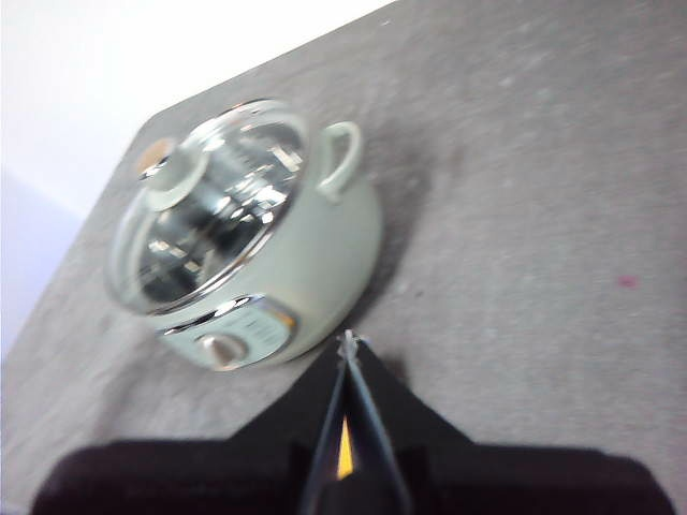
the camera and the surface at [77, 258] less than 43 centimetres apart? No.
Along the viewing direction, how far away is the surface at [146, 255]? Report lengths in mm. Depth: 498 millimetres.
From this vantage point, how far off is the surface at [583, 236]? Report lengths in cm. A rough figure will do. The surface at [583, 236] sits about 37 centimetres away.
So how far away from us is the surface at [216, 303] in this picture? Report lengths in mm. The depth is 367 millimetres.
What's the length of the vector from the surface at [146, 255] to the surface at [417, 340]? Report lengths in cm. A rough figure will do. Looks like 29 centimetres.
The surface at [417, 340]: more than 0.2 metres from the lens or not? Yes.
